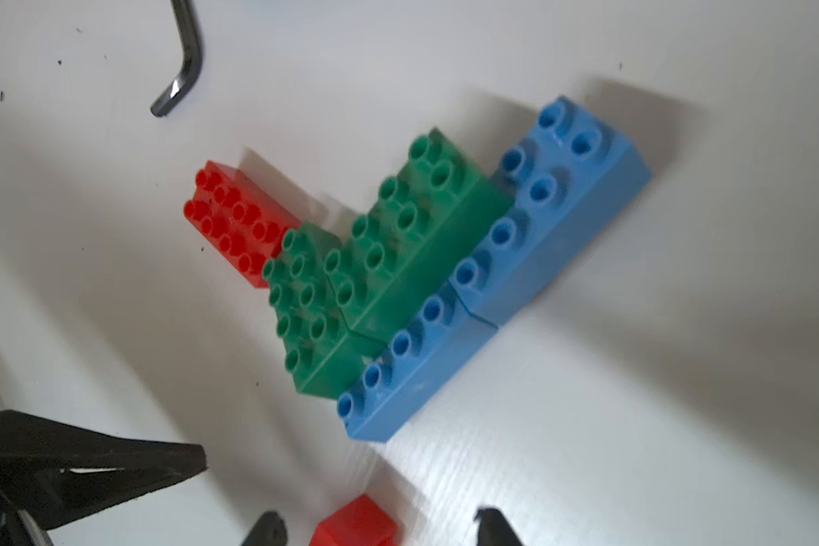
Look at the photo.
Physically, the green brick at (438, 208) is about 6 centimetres in length.
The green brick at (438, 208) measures 3 centimetres across.
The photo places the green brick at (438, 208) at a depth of 14 centimetres.
